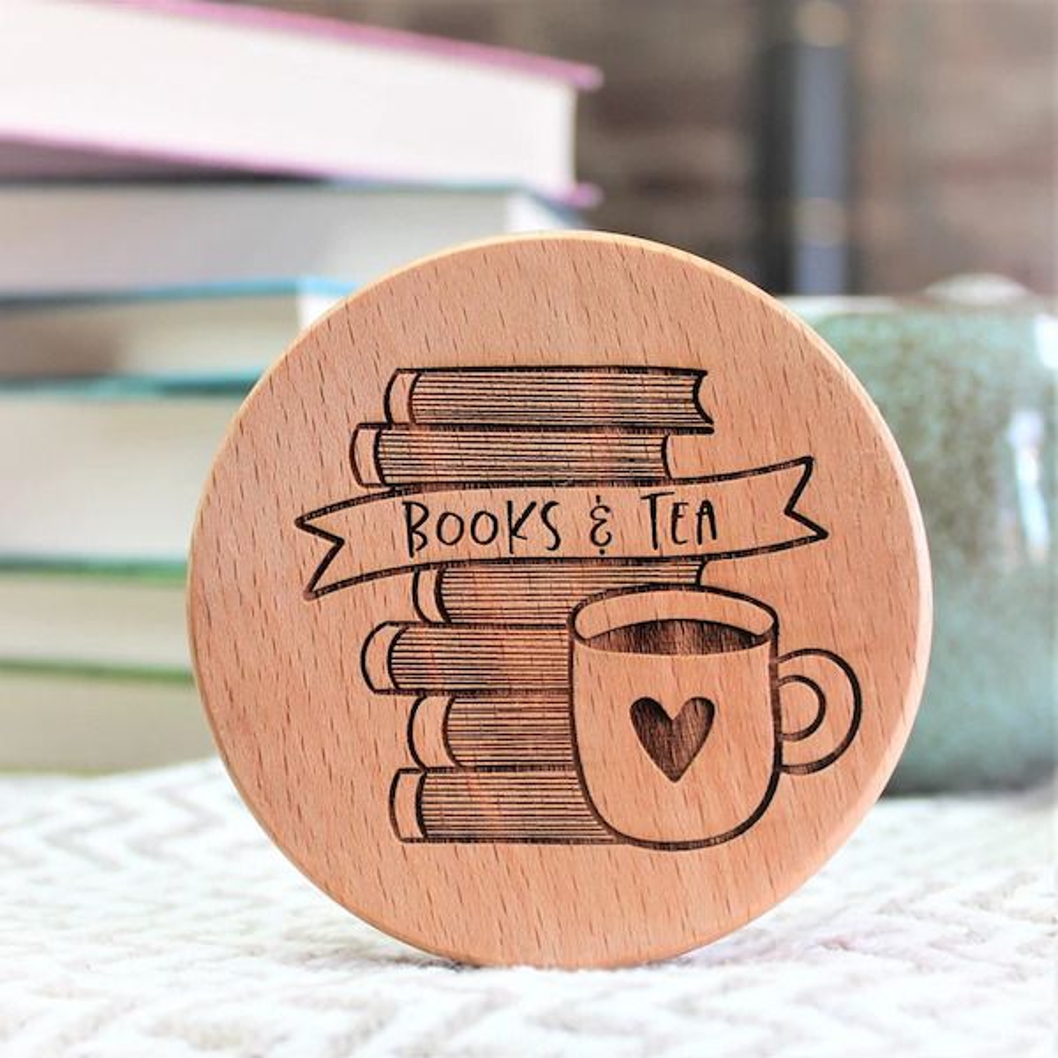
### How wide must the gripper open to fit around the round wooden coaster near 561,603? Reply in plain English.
The true width of the round wooden coaster near 561,603 is 9.6 centimeters.

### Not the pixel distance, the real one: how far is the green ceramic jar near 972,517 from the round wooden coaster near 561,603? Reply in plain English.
The straight-line distance between the green ceramic jar near 972,517 and the round wooden coaster near 561,603 is 12.0 centimeters.

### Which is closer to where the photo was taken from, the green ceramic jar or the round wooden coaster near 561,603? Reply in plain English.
Measured from the camera, the closer of the green ceramic jar and the round wooden coaster near 561,603 is the round wooden coaster.

